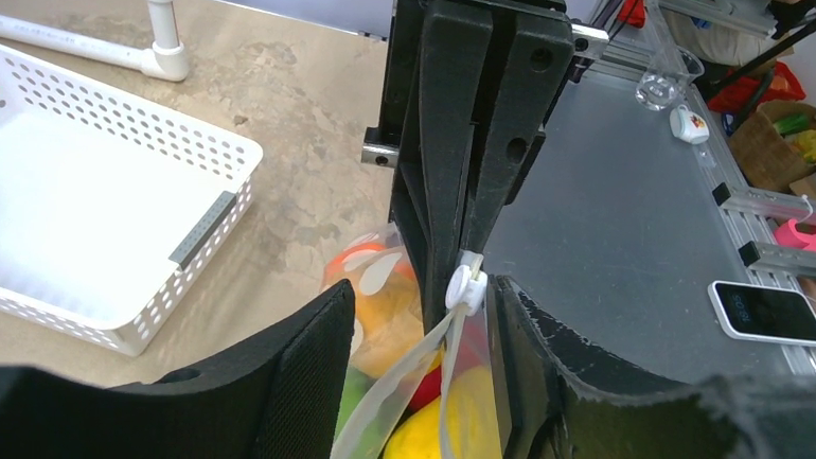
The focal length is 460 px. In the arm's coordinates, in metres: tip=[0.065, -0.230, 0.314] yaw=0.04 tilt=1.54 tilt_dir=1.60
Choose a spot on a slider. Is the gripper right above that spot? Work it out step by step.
Slider: at (464, 289)
Where the gripper would land: below the picture
Offset right in the picture ≈ 0.013 m
Offset up in the picture ≈ 0.000 m
Picture right, in the arm's axes = (cos(yaw), sin(yaw)) = (cos(0.04), sin(0.04)) = (0.999, 0.040)
Picture up, in the arm's axes = (-sin(yaw), cos(yaw)) = (-0.040, 0.999)
Move = offset right × picture right + offset up × picture up = 0.013 × (0.999, 0.040) + 0.000 × (-0.040, 0.999) = (0.013, 0.001) m
Target = tip + move = (0.065, -0.230) + (0.013, 0.001) = (0.078, -0.229) m
Distance to move = √(0.013² + 0.001²) = 0.013 m
Lined up (within 0.02 m)? 0.013 < 0.02, so yes
